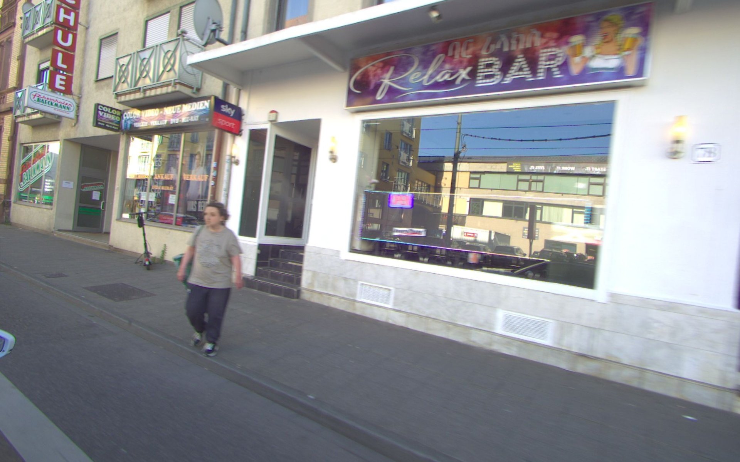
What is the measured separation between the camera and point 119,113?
1045 centimetres

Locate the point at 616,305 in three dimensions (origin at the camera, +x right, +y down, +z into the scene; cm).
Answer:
(269, 68, 418)

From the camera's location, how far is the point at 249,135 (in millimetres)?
7690

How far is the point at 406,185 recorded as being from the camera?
13.8 metres

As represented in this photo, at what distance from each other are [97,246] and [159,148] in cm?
332

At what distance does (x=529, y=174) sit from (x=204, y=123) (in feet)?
26.5

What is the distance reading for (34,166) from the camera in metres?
14.5

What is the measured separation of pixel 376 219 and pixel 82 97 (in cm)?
1202

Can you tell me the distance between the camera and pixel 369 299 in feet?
19.4

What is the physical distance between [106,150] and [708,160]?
664 inches

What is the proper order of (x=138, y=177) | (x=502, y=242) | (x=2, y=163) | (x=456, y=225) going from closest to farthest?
(x=502, y=242) < (x=456, y=225) < (x=138, y=177) < (x=2, y=163)

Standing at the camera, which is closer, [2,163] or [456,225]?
[456,225]

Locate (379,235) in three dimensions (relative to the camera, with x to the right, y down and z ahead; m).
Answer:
(0.12, -0.09, 5.91)

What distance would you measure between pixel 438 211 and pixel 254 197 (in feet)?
12.7

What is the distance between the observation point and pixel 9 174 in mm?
15536

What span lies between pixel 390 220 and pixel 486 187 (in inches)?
235

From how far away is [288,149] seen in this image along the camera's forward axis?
312 inches

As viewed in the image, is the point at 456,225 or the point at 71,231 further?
the point at 71,231

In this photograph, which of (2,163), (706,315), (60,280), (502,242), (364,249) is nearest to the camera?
(706,315)

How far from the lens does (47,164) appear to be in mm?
13809

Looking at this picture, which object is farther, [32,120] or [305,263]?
[32,120]

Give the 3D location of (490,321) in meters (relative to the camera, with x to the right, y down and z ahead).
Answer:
(1.52, 0.99, 4.89)

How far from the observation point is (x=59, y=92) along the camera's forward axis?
11780 mm
